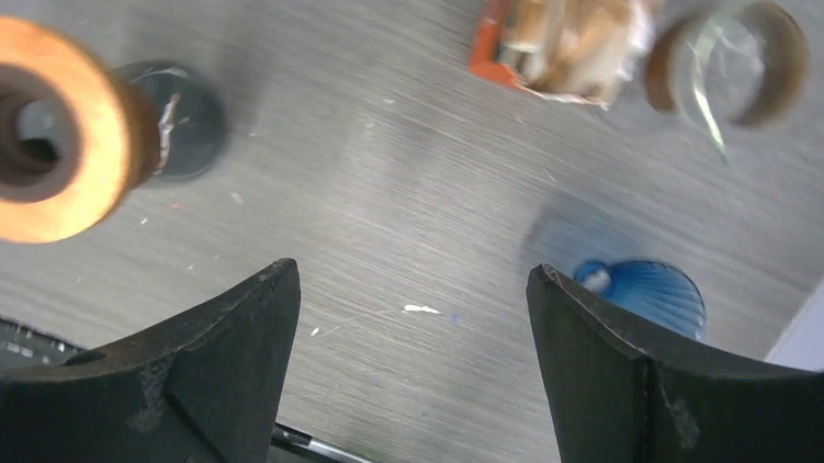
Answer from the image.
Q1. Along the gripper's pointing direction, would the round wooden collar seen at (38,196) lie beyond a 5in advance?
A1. no

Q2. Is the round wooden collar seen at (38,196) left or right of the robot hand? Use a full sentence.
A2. Compared with the jaws, the round wooden collar seen at (38,196) is off to the left.

